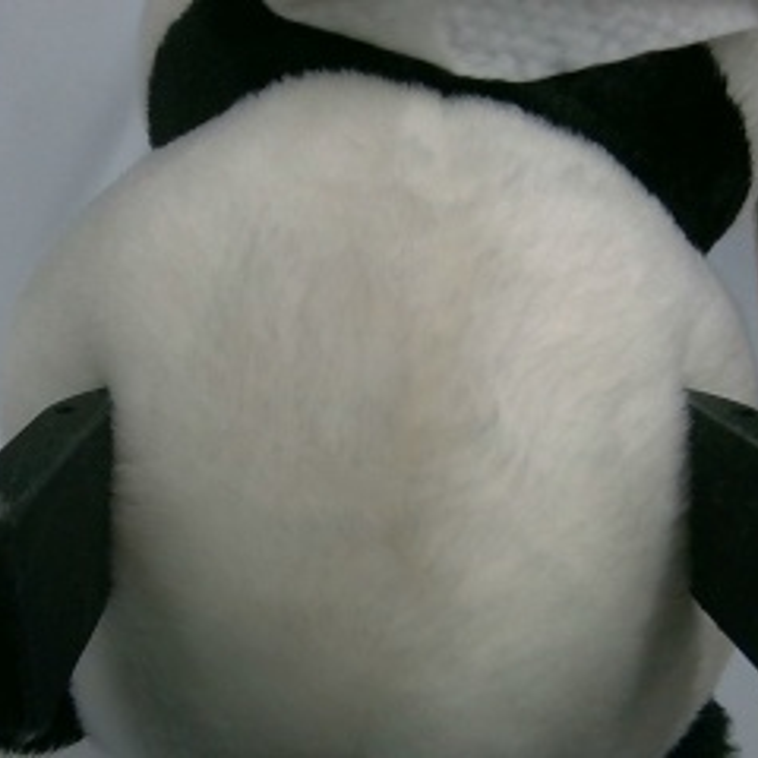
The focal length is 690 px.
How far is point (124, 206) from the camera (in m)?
0.092
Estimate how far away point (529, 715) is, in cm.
7.7
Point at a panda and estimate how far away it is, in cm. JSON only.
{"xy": [383, 301], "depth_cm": 8.2}
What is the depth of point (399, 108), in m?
0.090
